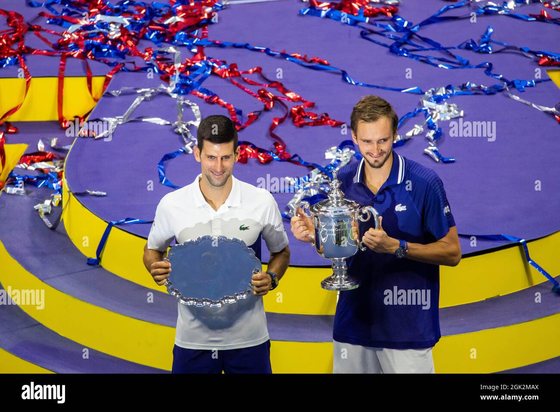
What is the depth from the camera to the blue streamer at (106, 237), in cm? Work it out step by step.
Opposite edges: (87, 263), (142, 219)
True size parallel to the image plane ≈ 35.2 cm
Size in pixels = √((142 - 87)² + (263 - 219)²) = 70 px
Focal length ≈ 750 px
Depth = focal length · true size / size in pixels = 750 · 35.2 / 70 = 377.1 cm
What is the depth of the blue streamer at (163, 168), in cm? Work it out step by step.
Opposite edges: (180, 147), (174, 189)
True size parallel to the image plane ≈ 23.7 cm
Size in pixels = √((180 - 174)² + (189 - 147)²) = 42 px
Depth = focal length · true size / size in pixels = 750 · 23.7 / 42 = 423.2 cm
